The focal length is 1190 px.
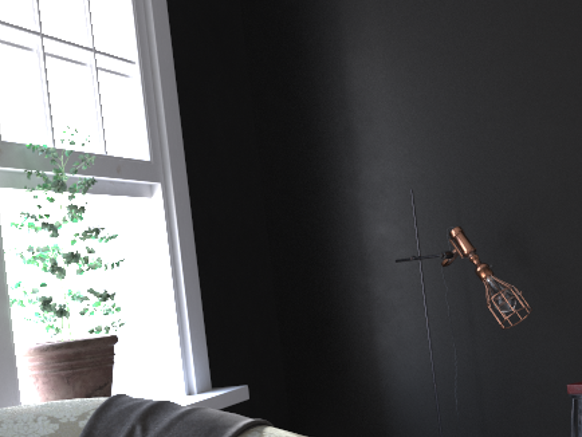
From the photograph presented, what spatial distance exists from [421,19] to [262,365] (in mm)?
2147

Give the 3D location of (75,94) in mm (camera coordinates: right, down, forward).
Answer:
(-884, -508, 4883)

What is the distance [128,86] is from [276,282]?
6.68 ft

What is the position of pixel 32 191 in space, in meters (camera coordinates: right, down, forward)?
(-0.96, -0.10, 4.39)

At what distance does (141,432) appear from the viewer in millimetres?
2837

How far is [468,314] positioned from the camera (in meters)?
6.65

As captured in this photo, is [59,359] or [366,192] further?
[366,192]

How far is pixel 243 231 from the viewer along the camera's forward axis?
21.9 feet

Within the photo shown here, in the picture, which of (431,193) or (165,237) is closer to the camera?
(165,237)

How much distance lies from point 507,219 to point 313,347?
4.43ft

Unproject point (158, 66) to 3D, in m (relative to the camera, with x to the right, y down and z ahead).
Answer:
(-0.62, -0.71, 5.57)

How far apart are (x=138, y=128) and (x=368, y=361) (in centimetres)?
220

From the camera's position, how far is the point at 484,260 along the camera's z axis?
6624 mm

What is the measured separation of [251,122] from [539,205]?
1.74 metres

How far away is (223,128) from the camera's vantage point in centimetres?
661

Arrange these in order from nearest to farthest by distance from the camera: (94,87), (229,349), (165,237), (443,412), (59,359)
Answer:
(59,359) < (94,87) < (165,237) < (229,349) < (443,412)

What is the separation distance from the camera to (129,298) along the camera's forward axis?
5626 millimetres

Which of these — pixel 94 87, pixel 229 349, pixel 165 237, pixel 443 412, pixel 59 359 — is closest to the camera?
pixel 59 359

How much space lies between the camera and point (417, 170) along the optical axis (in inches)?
266

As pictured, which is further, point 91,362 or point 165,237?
point 165,237

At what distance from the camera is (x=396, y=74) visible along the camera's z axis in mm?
6808

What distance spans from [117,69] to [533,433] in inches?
120

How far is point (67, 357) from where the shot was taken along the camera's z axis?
166 inches
